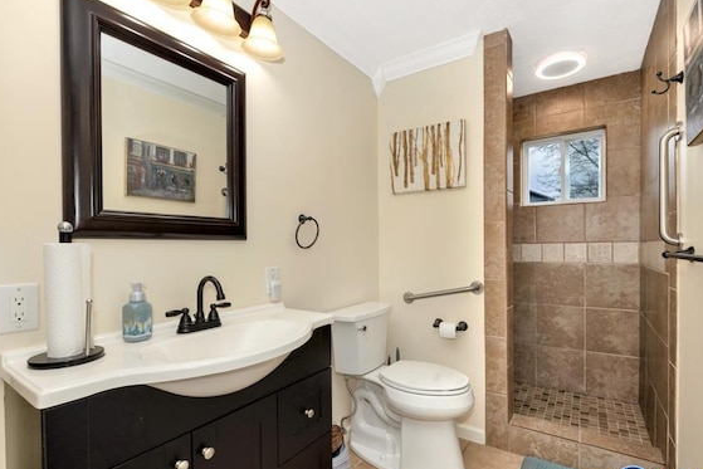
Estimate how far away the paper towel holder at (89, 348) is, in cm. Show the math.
Opposite edges: (28, 367), (92, 304)
Physical size ≈ 23.0 cm
Size in the image = √((92 - 28)² + (367 - 304)²) = 90 px
Focal length ≈ 350 px
Depth = focal length × physical size / size in the image = 350 × 23.0 / 90 = 89.4 cm
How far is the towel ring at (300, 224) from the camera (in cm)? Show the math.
Opposite edges: (305, 214), (305, 249)
Physical size ≈ 18.4 cm
Size in the image = 249 - 214 = 35 px
Depth = focal length × physical size / size in the image = 350 × 18.4 / 35 = 184.0 cm
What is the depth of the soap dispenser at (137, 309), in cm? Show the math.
Opposite edges: (137, 282), (137, 342)
Physical size ≈ 18.7 cm
Size in the image = 342 - 282 = 60 px
Depth = focal length × physical size / size in the image = 350 × 18.7 / 60 = 109.1 cm
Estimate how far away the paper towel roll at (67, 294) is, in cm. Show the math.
Opposite edges: (67, 243), (69, 357)
Physical size ≈ 28.9 cm
Size in the image = √((69 - 67)² + (357 - 243)²) = 114 px
Depth = focal length × physical size / size in the image = 350 × 28.9 / 114 = 88.7 cm
